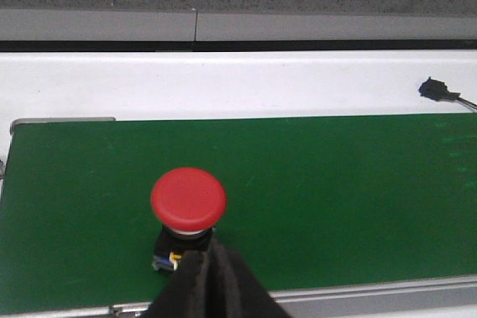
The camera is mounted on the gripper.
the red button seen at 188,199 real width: 0.041 metres
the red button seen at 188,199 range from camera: 0.224 metres
